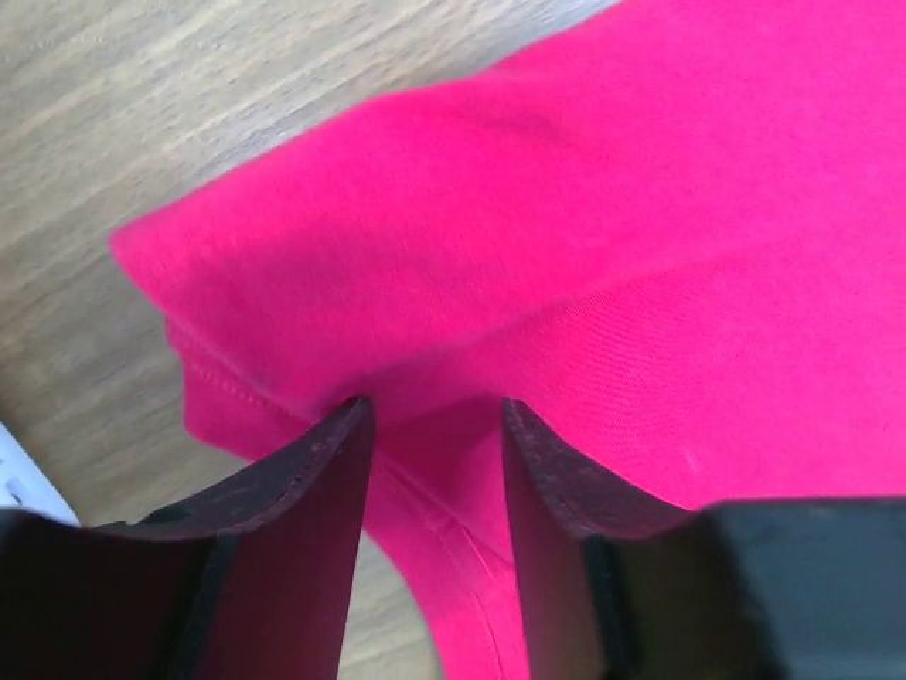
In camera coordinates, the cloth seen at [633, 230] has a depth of 14.2 centimeters.
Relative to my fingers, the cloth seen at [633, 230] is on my right.
